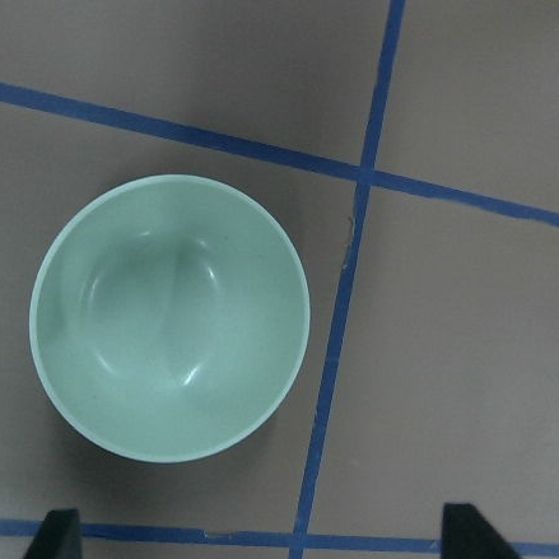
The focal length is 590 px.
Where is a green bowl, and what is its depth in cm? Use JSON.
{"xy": [169, 308], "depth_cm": 33.6}
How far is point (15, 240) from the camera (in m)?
0.321
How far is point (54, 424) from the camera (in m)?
0.338
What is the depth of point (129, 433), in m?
0.298
